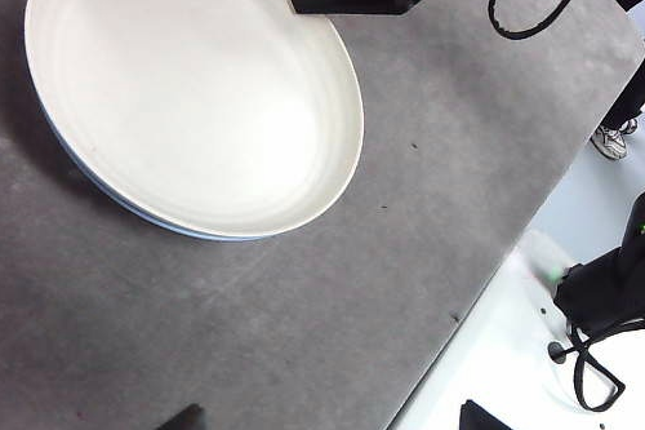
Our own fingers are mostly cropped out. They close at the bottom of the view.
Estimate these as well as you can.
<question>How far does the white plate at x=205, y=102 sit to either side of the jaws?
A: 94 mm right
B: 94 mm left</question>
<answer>B: 94 mm left</answer>
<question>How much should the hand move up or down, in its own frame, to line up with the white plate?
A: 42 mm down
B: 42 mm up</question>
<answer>B: 42 mm up</answer>
